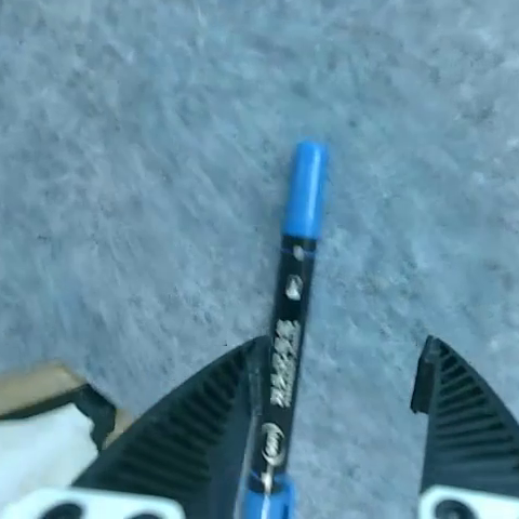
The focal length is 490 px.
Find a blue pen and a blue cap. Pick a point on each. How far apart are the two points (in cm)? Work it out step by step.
Blue pen: pixel (268, 496), depth ≈ 13.9 cm
Blue cap: pixel (309, 167), depth ≈ 13.6 cm
Offset in the image plane ≈ 9.4 cm
Depth offset = 13.9 − 13.6 = 0.3 cm
Total distance = √(offset in the image plane² + depth offset²) = √(9.4² + 0.3²) = 9.4 cm
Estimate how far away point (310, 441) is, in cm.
15.0
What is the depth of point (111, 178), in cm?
15.3
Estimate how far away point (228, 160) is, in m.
0.15
